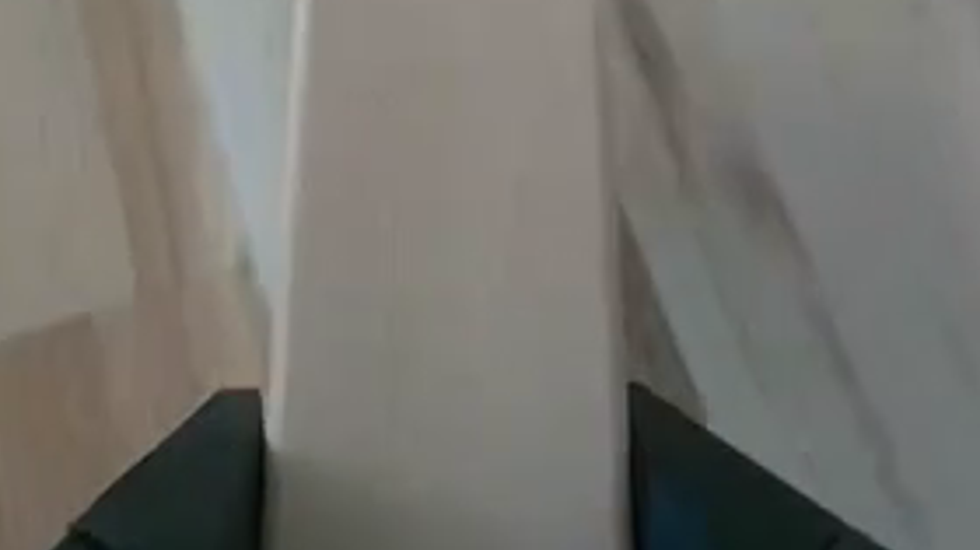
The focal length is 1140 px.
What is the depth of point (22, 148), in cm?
14.1
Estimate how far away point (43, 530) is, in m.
0.128
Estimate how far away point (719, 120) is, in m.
0.140
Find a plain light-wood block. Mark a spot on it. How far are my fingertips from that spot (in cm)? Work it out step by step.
Where the fingertips would meet: pixel (428, 451), depth ≈ 11.0 cm
Plain light-wood block: pixel (446, 278), depth ≈ 9.5 cm
Forward = object depth - fingertip depth = 9.5 - 11.0 = -1.5 cm
Right of the fingertips ≈ 0.0 cm
Down from the fingertips ≈ -1.7 cm
Straight-line distance = sqrt(forward^2 + right^2 + down^2) = sqrt((-1.5)^2 + 0.0^2 + (-1.7)^2) = 2.3 cm
